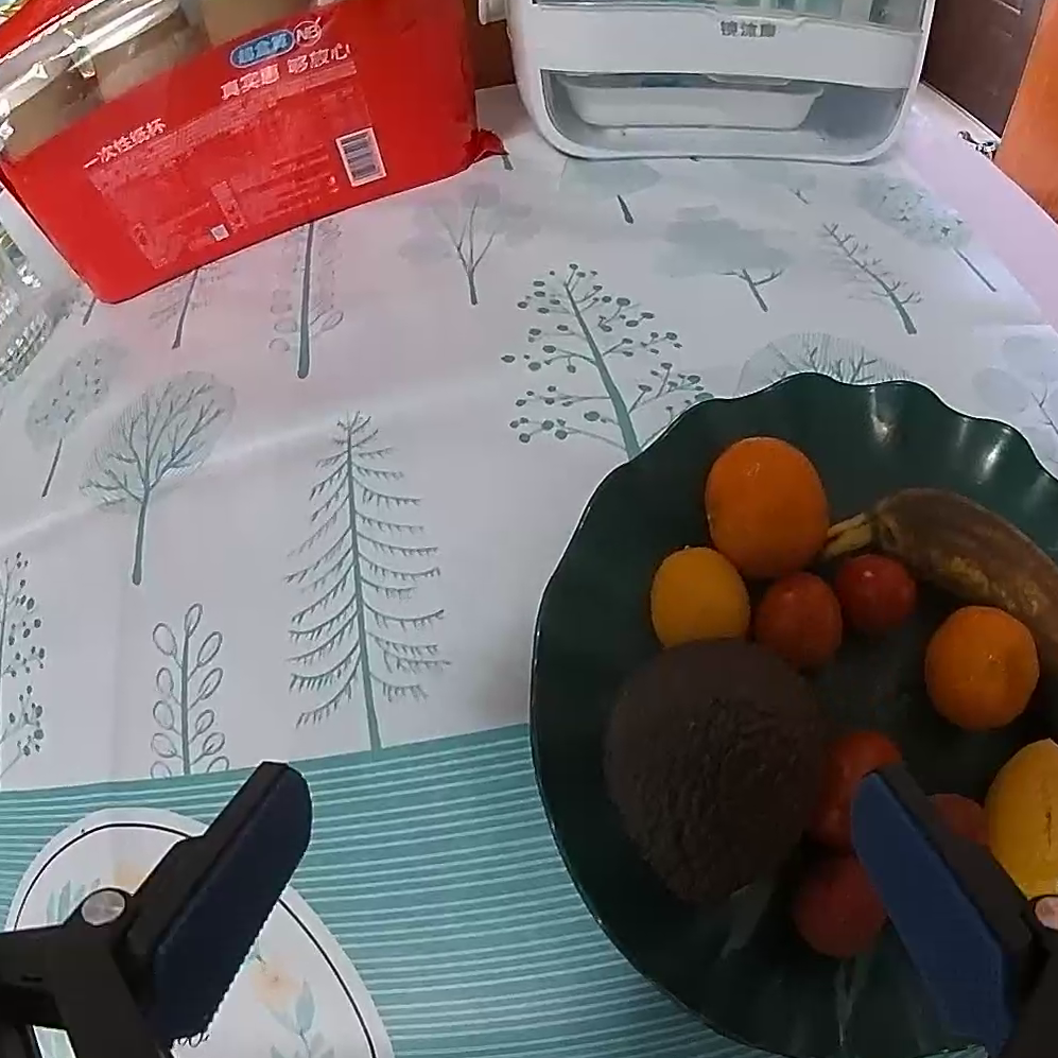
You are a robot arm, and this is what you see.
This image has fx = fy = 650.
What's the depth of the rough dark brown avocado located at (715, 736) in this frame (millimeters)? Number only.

152

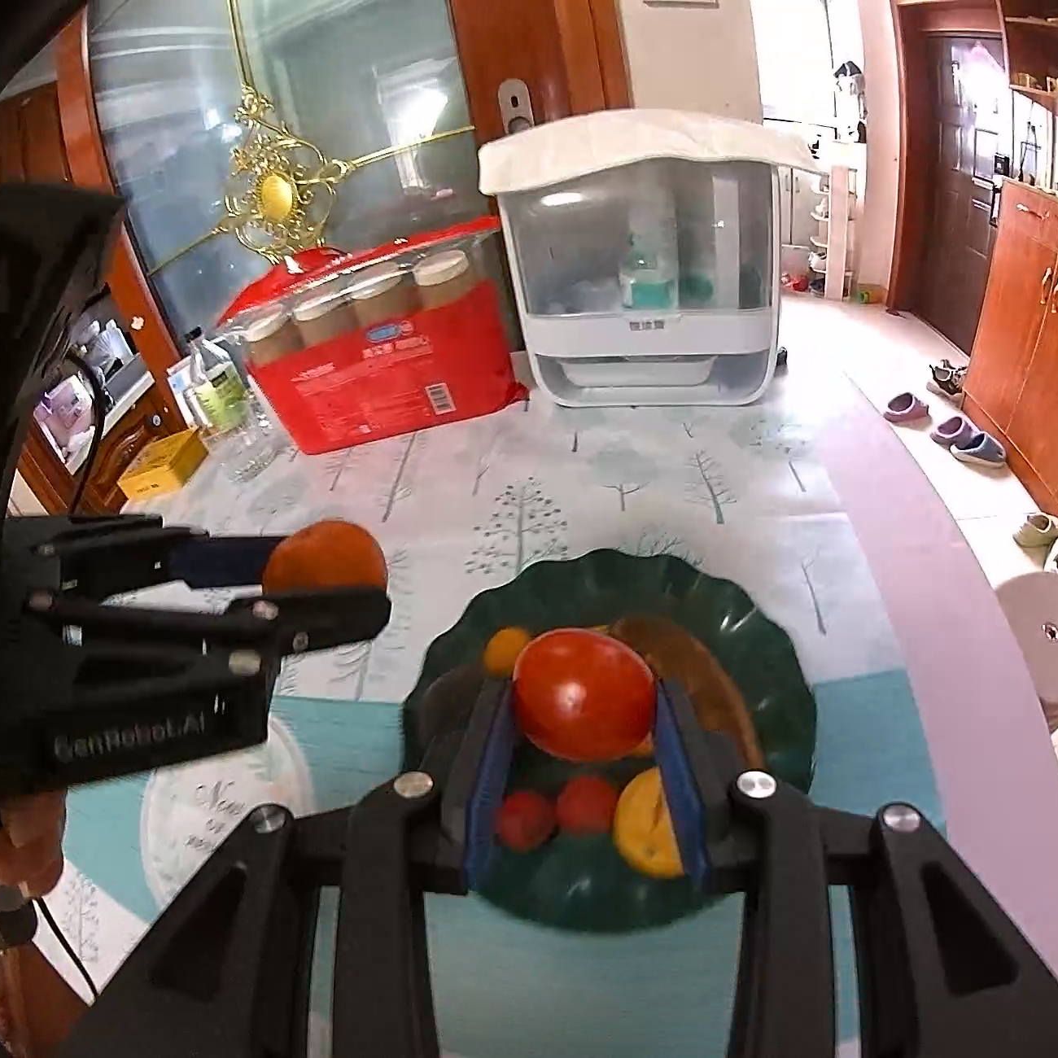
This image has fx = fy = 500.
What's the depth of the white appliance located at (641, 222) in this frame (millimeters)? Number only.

368

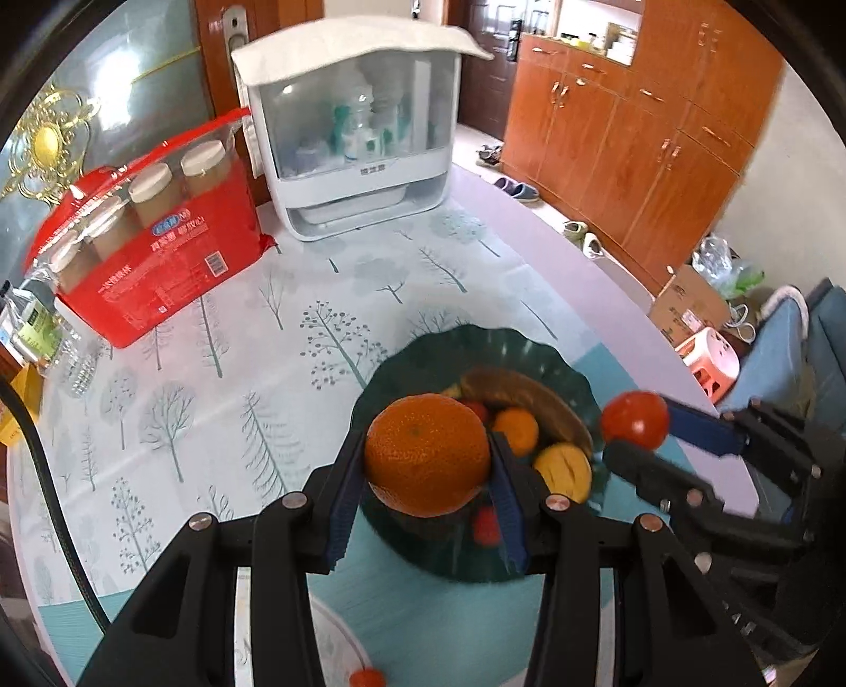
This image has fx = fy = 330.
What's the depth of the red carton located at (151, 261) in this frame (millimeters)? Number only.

271

